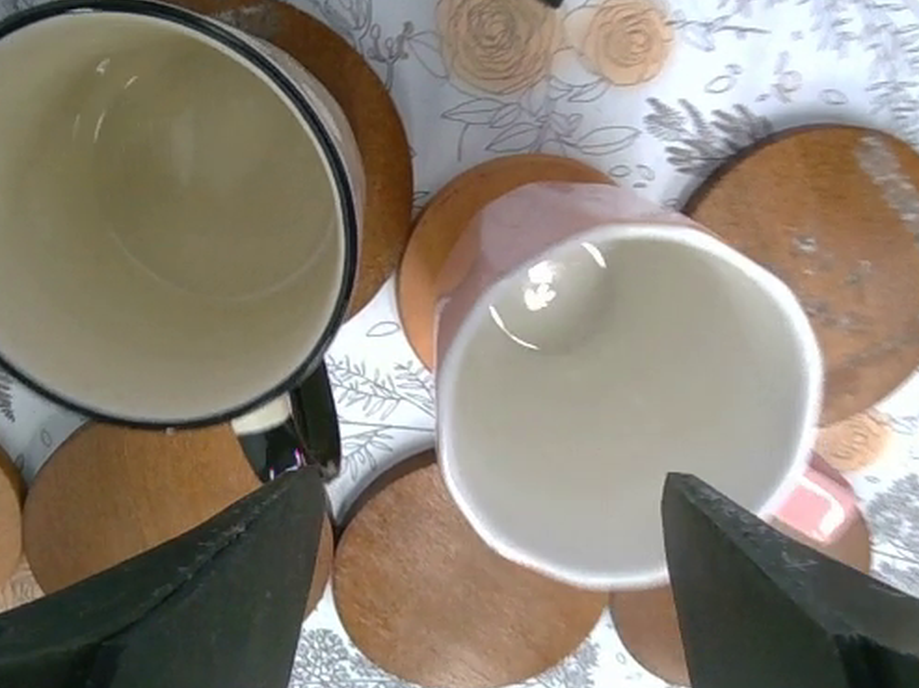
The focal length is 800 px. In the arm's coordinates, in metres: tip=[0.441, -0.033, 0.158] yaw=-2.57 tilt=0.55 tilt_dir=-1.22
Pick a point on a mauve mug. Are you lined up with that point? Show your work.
Mauve mug: pixel (625, 339)
Spot straight below the gripper: (478, 450)
Gap right in the picture ≈ 0.054 m
Gap up in the picture ≈ 0.001 m
Picture right, in the arm's axes = (cos(yaw), sin(yaw)) = (cos(-2.57), sin(-2.57)) = (-0.841, -0.541)
Picture up, in the arm's axes = (-sin(yaw), cos(yaw)) = (0.541, -0.841)
Move = gap right · picture right + gap up · picture up = 0.054 · (-0.841, -0.541) + 0.001 · (0.541, -0.841) = (-0.045, -0.030) m
New position = tip + move = (0.441, -0.033) + (-0.045, -0.030) = (0.396, -0.063) m
Distance to move = √((-0.045)² + (-0.030)²) = 0.054 m
Lined up (within 0.02 m)? 0.054 ≥ 0.02, so no
